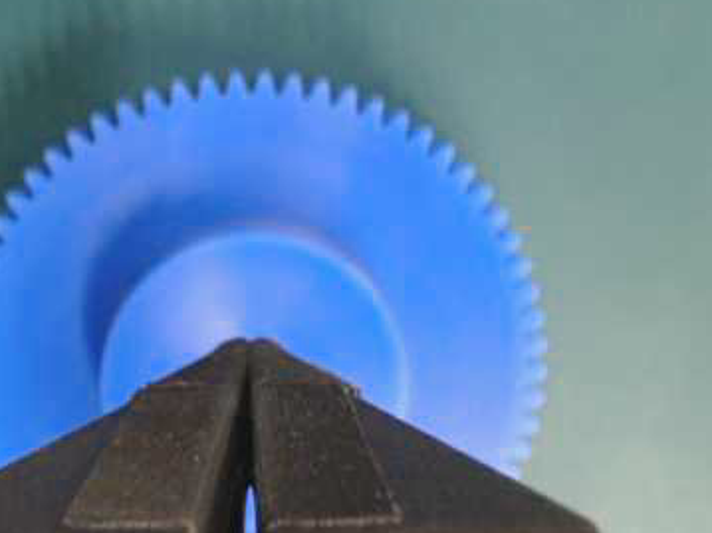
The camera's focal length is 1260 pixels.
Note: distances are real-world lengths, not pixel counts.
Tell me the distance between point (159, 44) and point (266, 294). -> around 49 mm
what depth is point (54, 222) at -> around 222 mm
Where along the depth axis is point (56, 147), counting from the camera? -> around 229 mm
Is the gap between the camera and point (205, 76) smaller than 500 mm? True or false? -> true
